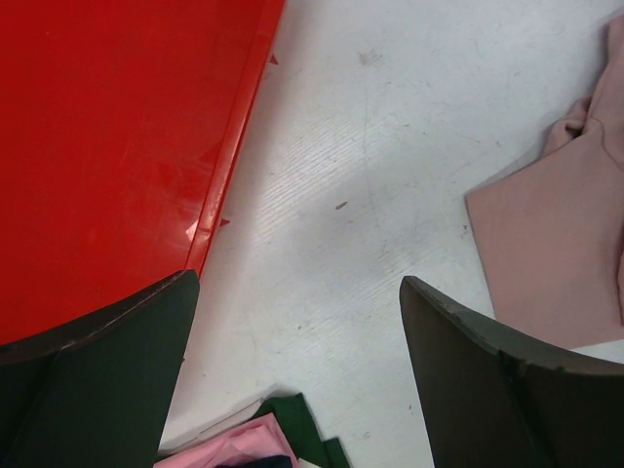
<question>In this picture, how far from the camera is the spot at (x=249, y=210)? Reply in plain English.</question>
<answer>The spot at (x=249, y=210) has a depth from the camera of 14.1 in.</answer>
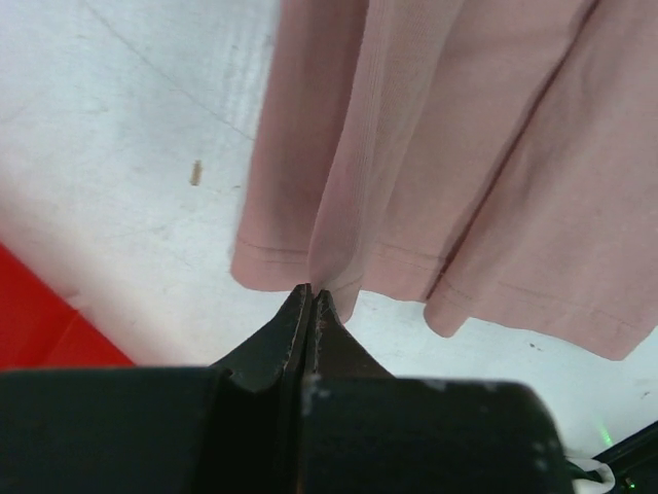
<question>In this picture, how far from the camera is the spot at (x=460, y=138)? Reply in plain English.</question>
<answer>The spot at (x=460, y=138) has a depth from the camera of 6.1 in.</answer>
